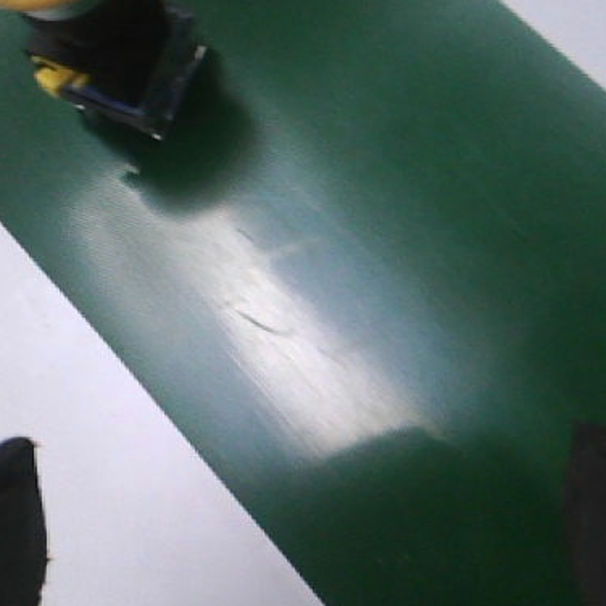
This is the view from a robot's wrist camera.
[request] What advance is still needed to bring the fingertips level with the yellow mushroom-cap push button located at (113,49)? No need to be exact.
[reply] That'd be 101 mm.
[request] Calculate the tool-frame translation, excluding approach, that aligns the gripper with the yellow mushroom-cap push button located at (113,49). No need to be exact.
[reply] 48 mm to the left and 55 mm up in the gripper's own frame.
